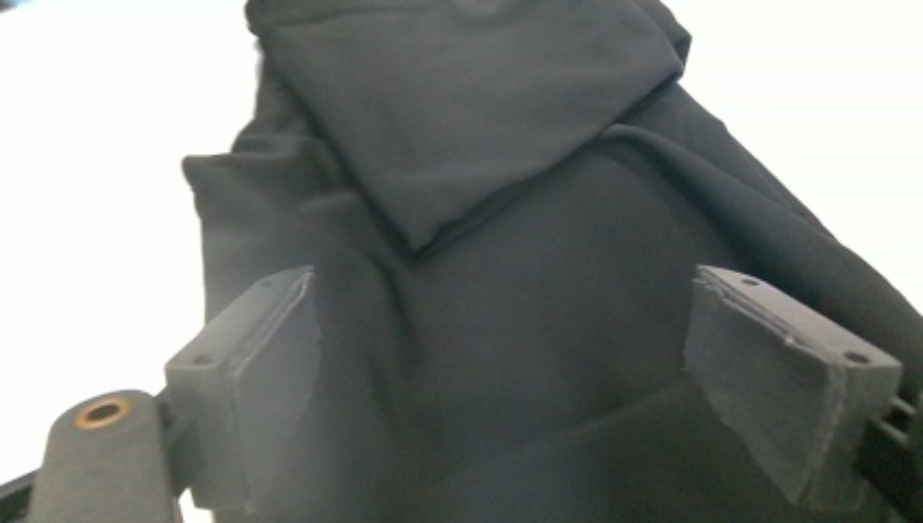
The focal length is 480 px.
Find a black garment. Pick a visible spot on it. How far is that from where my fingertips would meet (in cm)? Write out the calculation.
Where the fingertips would meet: pixel (498, 288), depth ~ 11.2 cm
Black garment: pixel (480, 160), depth ~ 17.1 cm
Ahead = object depth - fingertip depth = 17.1 - 11.2 = 5.9 cm
Right of the fingertips ~ -0.2 cm
Down from the fingertips ~ -4.3 cm
Straight-line distance = sqrt(ahead**2 + right**2 + down**2) = sqrt(5.9**2 + (-0.2)**2 + (-4.3)**2) = 7.3 cm
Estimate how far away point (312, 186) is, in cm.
17.3
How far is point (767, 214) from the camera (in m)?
0.138
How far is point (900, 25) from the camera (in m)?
0.218
